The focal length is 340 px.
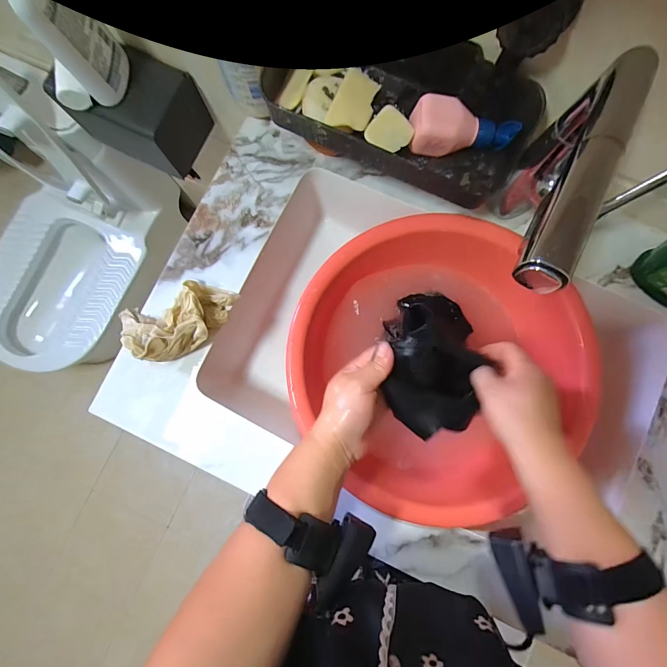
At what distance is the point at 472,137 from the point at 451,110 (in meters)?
0.04

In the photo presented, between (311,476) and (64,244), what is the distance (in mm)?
1107

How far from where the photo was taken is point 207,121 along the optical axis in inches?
24.23

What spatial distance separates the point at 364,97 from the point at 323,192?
0.15 meters

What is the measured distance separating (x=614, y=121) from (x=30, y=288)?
1294mm

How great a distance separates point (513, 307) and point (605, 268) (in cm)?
10.8

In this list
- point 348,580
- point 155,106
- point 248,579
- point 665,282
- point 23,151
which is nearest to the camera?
point 248,579

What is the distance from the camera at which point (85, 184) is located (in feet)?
2.58

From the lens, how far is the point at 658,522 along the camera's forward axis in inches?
15.05

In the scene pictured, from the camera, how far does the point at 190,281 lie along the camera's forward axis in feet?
1.29

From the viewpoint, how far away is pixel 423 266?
473mm

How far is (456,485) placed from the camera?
1.381ft

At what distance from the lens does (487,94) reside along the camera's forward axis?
1.098 feet

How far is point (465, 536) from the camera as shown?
385 millimetres

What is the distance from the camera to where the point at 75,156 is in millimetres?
735

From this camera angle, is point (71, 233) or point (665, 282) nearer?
point (665, 282)

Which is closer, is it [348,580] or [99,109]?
[348,580]

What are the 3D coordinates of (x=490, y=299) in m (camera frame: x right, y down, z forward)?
(0.214, -0.046, 0.465)

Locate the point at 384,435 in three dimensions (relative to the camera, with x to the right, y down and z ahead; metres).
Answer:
(0.068, 0.137, 0.457)

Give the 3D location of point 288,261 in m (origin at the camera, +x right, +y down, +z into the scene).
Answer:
(-0.065, -0.104, 0.488)

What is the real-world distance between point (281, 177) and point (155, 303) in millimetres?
218

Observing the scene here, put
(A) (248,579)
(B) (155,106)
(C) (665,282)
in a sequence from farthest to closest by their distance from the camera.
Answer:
(B) (155,106)
(C) (665,282)
(A) (248,579)
